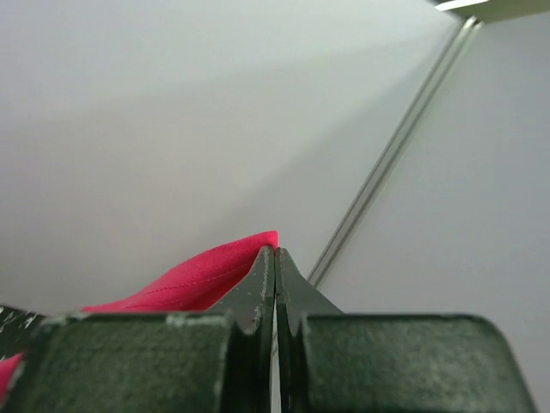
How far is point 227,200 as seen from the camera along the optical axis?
2.300 feet

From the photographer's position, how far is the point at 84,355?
1.24 inches

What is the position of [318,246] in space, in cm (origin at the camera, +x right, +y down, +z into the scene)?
(9.1, 8.3, 77.2)

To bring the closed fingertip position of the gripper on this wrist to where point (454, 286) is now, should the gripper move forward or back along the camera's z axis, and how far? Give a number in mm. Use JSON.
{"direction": "forward", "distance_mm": 378}

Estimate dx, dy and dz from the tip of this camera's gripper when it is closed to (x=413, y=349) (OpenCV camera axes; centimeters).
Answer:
(1.5, -0.6, -11.7)

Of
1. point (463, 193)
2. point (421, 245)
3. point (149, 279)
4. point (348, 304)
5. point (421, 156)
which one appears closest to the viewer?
point (463, 193)

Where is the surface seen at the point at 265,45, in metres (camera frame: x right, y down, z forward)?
(-0.022, -0.288, 0.586)

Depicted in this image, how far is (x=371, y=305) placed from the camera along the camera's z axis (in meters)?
0.651

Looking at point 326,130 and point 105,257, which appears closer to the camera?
point 326,130

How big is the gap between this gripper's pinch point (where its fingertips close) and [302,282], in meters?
0.048

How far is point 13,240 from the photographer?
0.689 metres

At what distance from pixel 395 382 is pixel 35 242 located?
845 mm

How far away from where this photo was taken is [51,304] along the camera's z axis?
2.512 feet

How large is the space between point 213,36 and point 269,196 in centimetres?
31.4

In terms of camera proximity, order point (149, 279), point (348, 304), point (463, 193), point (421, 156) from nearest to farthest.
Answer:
point (463, 193) → point (421, 156) → point (348, 304) → point (149, 279)

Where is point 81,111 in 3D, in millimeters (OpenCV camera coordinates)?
(-353, -177, 597)

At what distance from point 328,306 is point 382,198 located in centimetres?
64.1

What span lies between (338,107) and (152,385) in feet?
2.170

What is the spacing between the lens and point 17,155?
616 mm

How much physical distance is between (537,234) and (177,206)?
24.12 inches

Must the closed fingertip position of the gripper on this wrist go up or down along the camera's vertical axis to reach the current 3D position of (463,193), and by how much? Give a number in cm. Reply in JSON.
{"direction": "up", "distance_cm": 4.7}

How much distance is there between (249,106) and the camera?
0.626 m

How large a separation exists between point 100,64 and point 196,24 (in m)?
0.179

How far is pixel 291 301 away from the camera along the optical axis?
87mm

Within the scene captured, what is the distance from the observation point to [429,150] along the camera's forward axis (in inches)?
24.51

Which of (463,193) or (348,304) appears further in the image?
(348,304)

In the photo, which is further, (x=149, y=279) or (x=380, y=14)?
(x=149, y=279)
